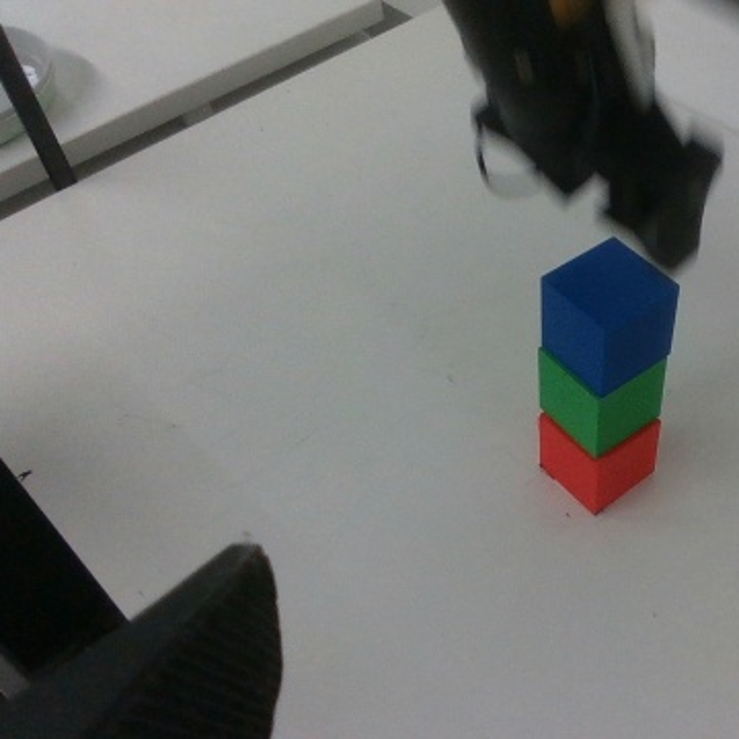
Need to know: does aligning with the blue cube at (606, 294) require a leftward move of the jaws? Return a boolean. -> false
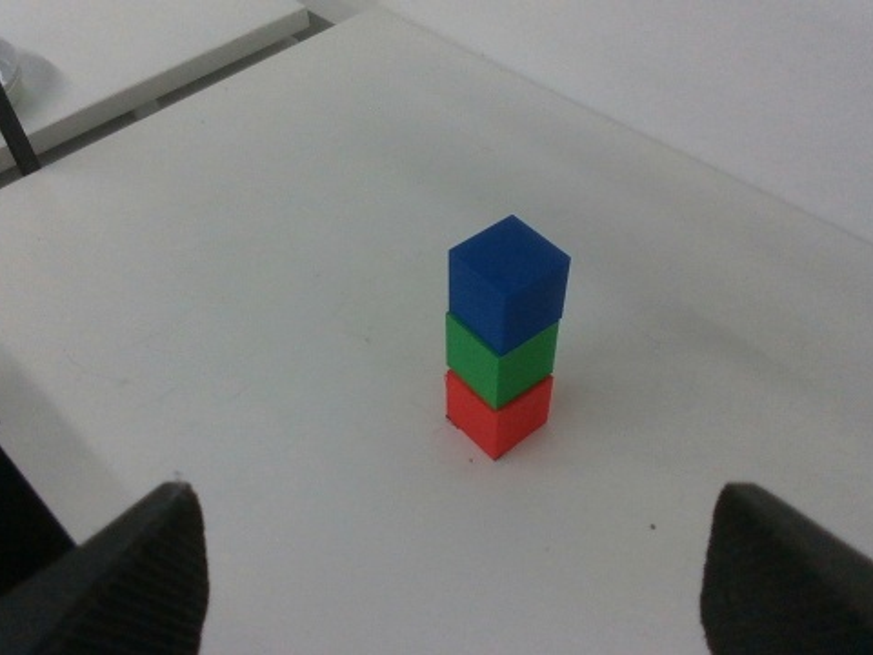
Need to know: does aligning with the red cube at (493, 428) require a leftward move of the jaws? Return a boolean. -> false
